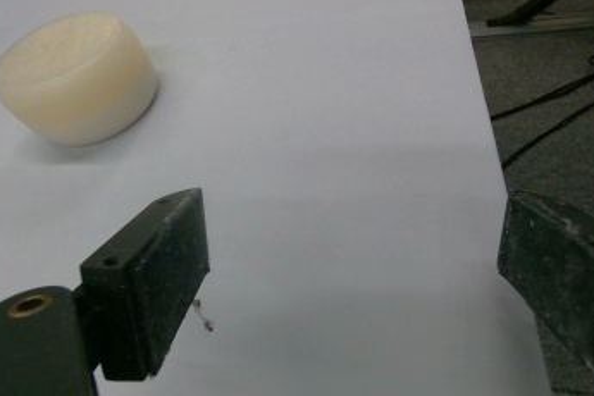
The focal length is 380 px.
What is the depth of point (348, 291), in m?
0.120
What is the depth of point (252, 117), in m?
0.173
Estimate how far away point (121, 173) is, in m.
0.167
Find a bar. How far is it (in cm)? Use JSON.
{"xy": [74, 78], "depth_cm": 15.7}
